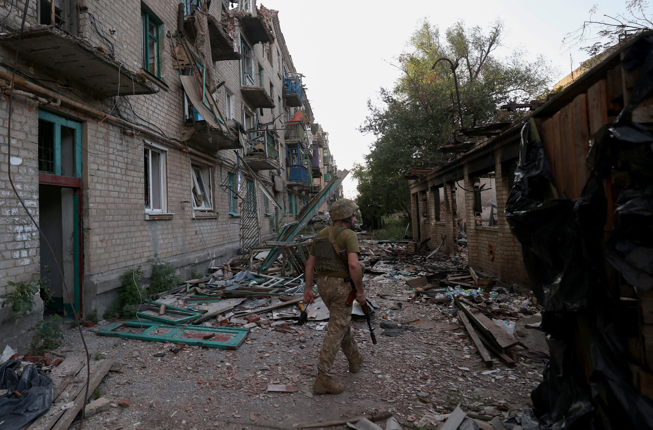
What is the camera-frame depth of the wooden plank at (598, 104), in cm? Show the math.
Edge pixels: (596, 83), (598, 129)
Actual size across the line of sight: about 29.4 cm
Apparent size = sqrt((598 - 596)^2 + (129 - 83)^2) = 46 px
Focal length: about 350 px
Distance from the camera = focal length * actual size / apparent size = 350 * 29.4 / 46 = 223.7 cm
